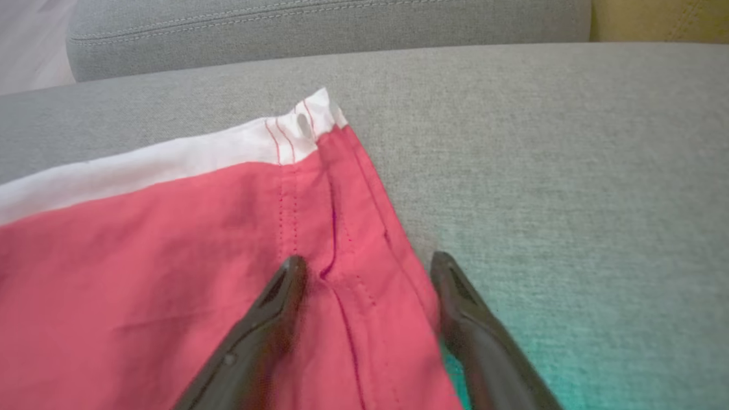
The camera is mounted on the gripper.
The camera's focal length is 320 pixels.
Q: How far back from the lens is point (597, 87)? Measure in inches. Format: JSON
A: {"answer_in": 6}
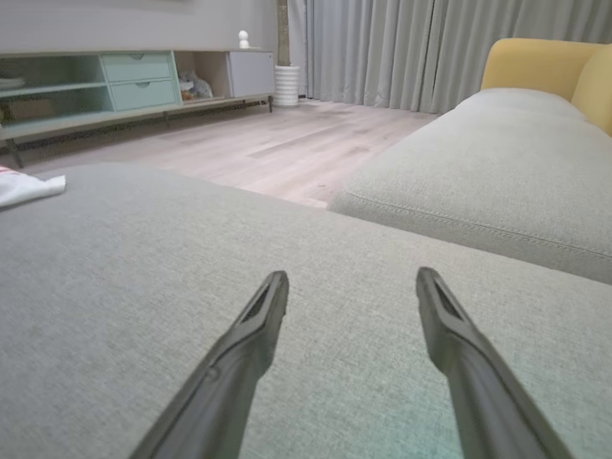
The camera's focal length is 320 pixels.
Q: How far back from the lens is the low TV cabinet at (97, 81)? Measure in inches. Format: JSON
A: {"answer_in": 76}
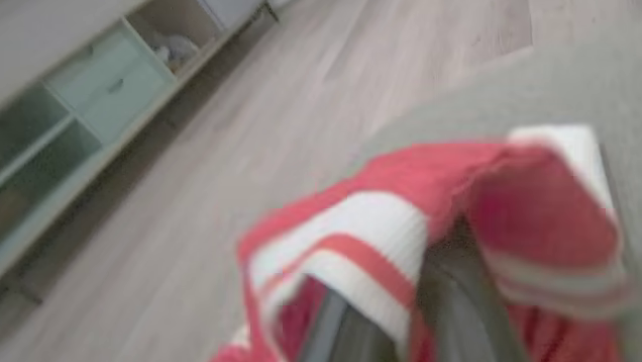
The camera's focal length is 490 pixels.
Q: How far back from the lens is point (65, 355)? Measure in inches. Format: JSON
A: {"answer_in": 51}
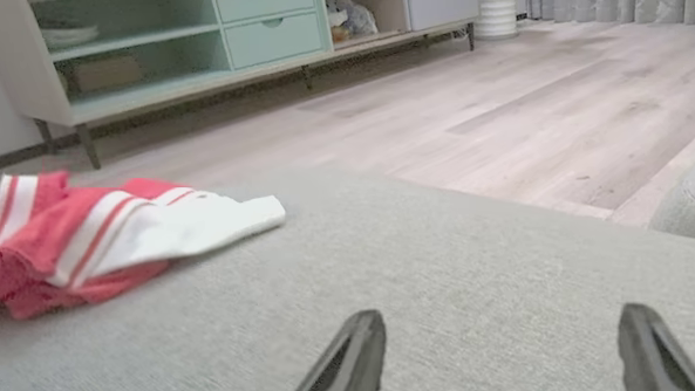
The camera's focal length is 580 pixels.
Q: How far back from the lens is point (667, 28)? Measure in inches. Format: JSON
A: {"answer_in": 125}
